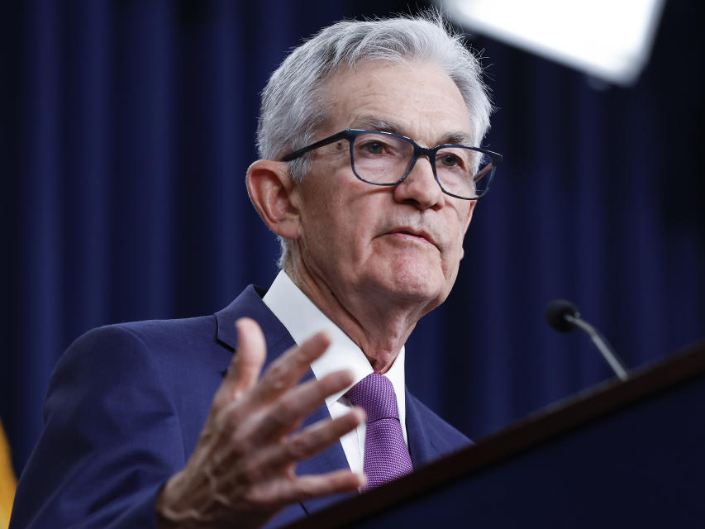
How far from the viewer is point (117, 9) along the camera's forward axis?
20.2 feet

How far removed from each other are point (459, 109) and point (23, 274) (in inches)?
84.9

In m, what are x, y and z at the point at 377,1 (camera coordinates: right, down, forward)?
(0.10, -1.02, 7.26)

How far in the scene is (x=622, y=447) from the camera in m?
1.35

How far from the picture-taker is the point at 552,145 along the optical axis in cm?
843

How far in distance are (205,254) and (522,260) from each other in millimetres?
2296

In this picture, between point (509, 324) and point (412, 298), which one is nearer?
point (412, 298)

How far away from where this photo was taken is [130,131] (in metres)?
6.00

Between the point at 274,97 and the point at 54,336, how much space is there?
74.2 inches

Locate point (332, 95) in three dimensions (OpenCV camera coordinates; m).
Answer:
(-0.04, -0.32, 3.50)

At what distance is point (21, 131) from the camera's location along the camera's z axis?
5520 mm

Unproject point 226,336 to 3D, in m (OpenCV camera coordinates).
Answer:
(-0.20, 0.12, 3.04)

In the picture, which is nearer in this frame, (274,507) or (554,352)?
(274,507)

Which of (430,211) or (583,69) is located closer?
(430,211)

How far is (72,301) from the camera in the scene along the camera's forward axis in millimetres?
5627

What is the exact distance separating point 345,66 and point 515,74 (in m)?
4.84

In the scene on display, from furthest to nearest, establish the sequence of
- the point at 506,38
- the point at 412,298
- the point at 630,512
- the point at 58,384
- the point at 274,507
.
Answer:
the point at 506,38
the point at 412,298
the point at 58,384
the point at 274,507
the point at 630,512

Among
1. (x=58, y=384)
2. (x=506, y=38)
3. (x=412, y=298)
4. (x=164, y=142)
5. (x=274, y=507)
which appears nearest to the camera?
(x=274, y=507)

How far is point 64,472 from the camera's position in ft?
7.80

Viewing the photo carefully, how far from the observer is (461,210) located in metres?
3.54

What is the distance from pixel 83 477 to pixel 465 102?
175 centimetres

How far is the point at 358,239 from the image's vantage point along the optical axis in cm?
328

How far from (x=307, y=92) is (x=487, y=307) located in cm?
434
